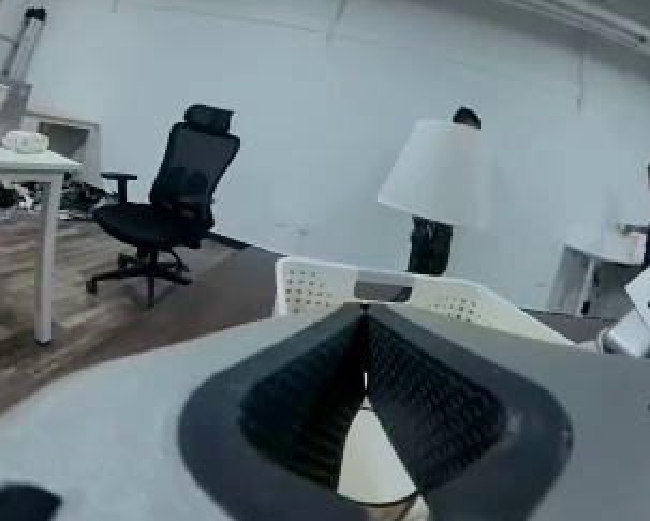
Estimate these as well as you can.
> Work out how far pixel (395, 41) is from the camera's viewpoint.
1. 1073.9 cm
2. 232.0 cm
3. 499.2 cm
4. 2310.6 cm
2
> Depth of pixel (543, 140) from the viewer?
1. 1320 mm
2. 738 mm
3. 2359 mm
3
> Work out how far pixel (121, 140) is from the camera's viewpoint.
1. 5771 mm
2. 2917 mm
2
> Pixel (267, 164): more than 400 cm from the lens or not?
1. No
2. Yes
1
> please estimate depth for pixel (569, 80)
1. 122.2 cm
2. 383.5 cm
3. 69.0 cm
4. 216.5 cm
4
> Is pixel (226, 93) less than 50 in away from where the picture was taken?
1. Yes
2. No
2
